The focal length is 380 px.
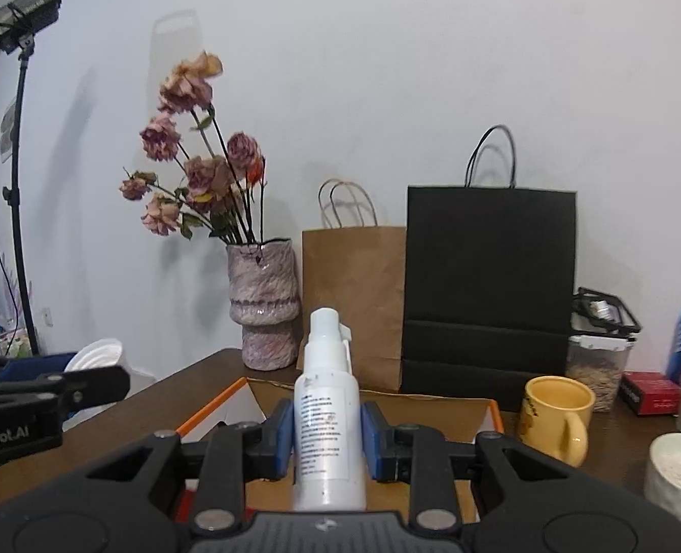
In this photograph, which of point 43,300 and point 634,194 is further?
point 43,300

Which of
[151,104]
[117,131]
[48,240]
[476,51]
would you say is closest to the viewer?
[476,51]

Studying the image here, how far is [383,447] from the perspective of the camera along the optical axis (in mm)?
95

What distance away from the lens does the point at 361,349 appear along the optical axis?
0.62m

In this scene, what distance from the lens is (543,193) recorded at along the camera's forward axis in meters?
0.45

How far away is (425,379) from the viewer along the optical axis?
1.809 ft

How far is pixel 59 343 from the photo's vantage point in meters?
1.29

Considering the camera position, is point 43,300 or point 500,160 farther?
point 43,300

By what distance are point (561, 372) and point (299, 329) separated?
479 mm

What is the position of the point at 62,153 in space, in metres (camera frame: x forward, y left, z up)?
(1.080, 1.027, 0.500)

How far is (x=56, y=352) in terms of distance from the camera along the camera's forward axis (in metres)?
1.33

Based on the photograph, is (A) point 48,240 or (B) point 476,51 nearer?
(B) point 476,51

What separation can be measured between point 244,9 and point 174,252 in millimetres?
628

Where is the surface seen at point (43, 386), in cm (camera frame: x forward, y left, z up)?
(10.7, 11.3, -3.8)

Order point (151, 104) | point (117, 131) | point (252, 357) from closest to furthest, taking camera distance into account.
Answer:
point (252, 357) → point (151, 104) → point (117, 131)

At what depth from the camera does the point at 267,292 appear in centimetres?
65.0

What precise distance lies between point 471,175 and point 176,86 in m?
0.47

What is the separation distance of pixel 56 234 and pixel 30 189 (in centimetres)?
38.2

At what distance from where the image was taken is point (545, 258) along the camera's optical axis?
0.46 m

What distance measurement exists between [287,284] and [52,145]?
1255mm

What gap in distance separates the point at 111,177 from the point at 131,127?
168 mm

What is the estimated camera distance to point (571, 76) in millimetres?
482

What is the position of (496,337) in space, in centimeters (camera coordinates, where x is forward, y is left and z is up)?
(49.9, -22.2, -8.1)
